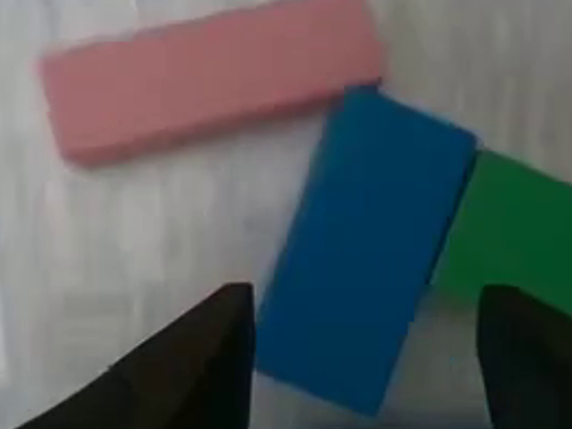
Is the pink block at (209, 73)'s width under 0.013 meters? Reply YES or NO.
NO.
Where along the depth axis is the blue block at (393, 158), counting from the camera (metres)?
0.140
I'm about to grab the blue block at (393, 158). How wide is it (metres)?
0.028
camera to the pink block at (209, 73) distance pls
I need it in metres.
0.153
